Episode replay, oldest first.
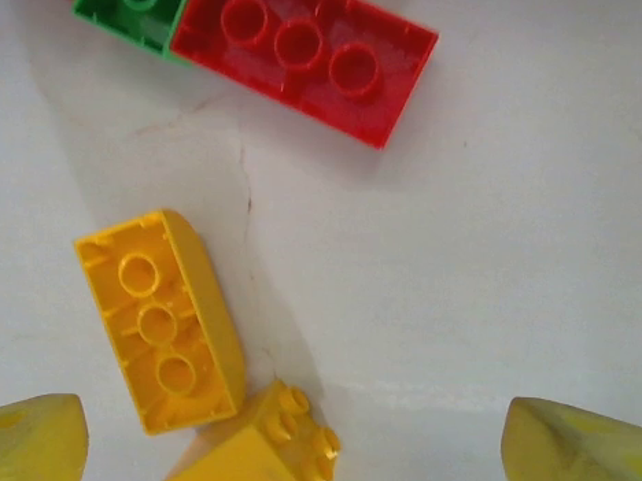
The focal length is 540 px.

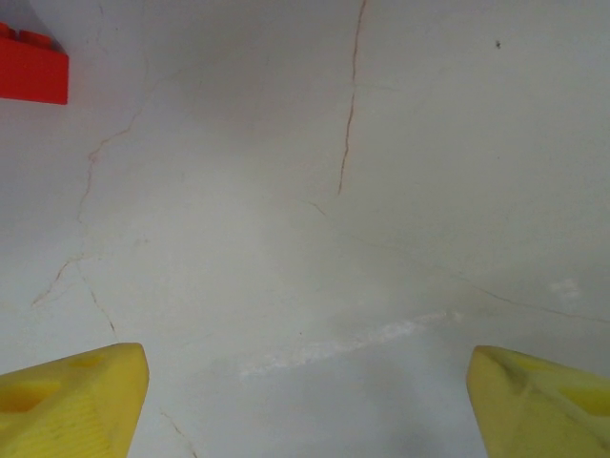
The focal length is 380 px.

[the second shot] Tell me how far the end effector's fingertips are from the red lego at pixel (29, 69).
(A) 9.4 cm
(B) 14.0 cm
(B)

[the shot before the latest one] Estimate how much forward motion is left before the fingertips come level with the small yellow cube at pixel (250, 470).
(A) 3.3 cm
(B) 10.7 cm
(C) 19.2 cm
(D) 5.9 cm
(A)

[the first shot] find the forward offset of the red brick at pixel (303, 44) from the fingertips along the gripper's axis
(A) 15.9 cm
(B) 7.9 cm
(B)

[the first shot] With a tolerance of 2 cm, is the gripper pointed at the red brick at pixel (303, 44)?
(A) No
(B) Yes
(A)

